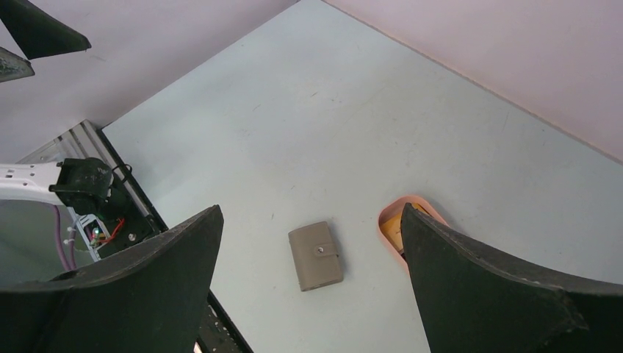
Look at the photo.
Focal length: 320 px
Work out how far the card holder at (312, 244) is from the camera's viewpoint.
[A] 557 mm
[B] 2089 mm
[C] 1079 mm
[A] 557 mm
